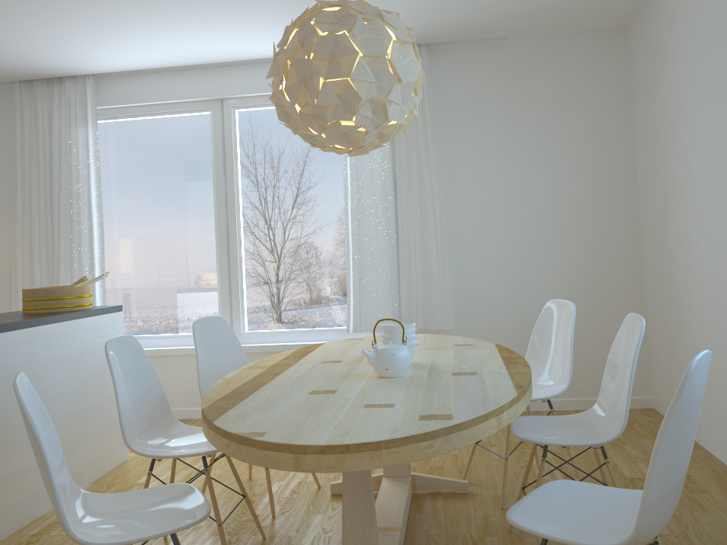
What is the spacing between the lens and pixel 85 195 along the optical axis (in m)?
5.28

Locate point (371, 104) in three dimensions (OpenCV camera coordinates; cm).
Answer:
(3, -63, 250)

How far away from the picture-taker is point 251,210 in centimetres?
525

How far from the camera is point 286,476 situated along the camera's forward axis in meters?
3.76

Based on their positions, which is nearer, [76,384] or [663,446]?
[663,446]

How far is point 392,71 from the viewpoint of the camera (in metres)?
2.50

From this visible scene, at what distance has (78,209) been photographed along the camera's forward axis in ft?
17.2

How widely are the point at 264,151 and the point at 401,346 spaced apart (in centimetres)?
312

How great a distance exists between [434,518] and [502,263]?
2.30 meters

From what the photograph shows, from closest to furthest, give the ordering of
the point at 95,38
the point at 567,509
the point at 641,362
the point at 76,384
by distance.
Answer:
1. the point at 567,509
2. the point at 76,384
3. the point at 95,38
4. the point at 641,362

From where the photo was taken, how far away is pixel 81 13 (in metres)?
3.93

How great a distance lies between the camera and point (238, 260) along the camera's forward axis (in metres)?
5.26

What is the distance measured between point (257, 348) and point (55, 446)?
3086mm

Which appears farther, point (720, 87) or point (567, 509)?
point (720, 87)

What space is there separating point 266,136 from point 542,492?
12.7ft

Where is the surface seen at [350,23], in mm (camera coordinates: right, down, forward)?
(-49, -921, 2443)

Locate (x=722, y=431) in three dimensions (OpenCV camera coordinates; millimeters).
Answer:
(1867, 822, 3559)

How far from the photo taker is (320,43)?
7.96 ft

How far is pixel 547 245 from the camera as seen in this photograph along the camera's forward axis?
4868 mm

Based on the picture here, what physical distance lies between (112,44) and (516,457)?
12.2 feet

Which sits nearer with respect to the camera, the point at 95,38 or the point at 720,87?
the point at 720,87

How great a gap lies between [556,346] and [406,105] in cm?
155

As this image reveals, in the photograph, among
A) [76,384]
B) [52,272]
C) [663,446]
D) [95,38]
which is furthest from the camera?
[52,272]
